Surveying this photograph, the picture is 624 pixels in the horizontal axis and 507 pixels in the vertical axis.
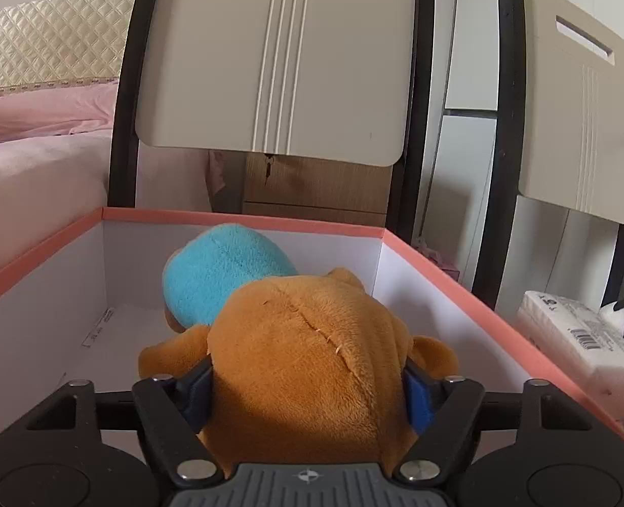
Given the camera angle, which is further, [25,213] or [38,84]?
[38,84]

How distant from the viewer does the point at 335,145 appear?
0.397 meters

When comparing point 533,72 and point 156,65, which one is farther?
point 533,72

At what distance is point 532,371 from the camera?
168 millimetres

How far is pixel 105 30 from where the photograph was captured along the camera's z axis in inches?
35.76

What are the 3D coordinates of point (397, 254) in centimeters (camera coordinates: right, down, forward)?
(8.1, 0.1, 35.3)

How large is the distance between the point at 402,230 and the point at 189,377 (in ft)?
1.155

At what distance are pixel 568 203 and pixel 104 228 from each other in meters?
0.588

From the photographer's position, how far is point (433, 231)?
4.384 feet

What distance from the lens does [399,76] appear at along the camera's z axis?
1.268ft

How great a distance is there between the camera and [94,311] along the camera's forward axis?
32.9 centimetres

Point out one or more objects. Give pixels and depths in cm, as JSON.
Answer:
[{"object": "open pink box", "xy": [3, 275], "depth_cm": 17.4}, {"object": "orange plush toy", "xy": [306, 365], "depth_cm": 10.9}]

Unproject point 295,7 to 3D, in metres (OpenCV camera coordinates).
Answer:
(-0.018, -0.270, 0.352)

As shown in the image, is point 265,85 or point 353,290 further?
point 265,85

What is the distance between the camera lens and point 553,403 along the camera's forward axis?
0.255 ft

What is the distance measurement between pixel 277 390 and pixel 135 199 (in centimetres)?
35.0

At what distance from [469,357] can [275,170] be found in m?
0.679

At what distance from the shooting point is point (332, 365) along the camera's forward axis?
10.7cm
